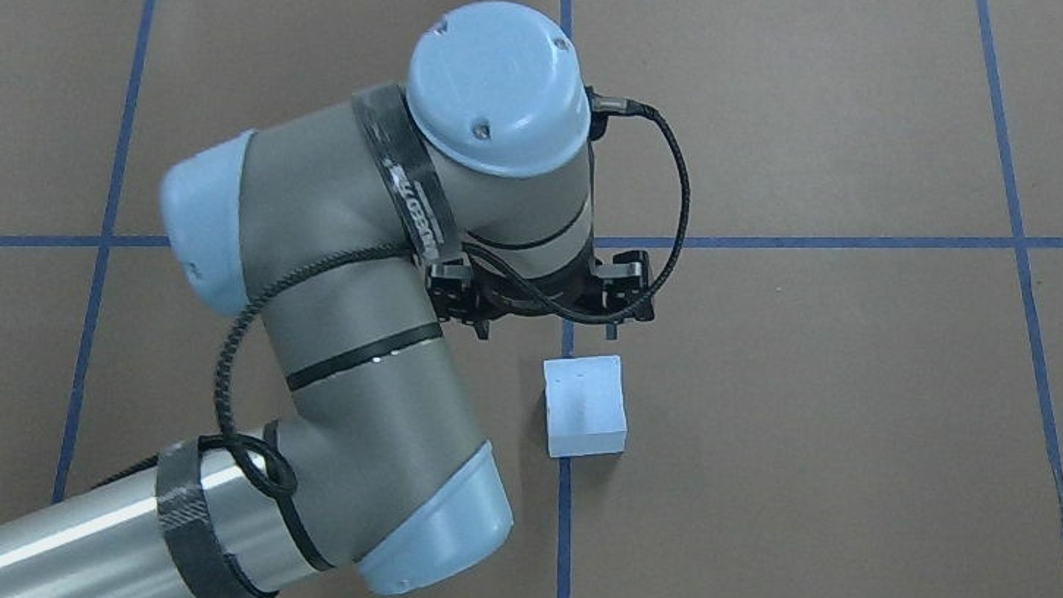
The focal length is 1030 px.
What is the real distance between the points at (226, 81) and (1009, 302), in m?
0.733
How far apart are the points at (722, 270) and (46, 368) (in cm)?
57.5
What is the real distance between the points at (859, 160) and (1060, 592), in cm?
40.6
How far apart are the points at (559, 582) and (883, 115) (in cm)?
51.7
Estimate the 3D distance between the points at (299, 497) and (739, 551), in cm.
44.1
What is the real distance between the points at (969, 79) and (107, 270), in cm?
80.4
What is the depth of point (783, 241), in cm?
90.0
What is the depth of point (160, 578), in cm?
44.4
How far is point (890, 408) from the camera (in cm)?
85.2
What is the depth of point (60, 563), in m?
0.442
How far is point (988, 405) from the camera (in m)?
0.852
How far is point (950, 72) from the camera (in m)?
0.973
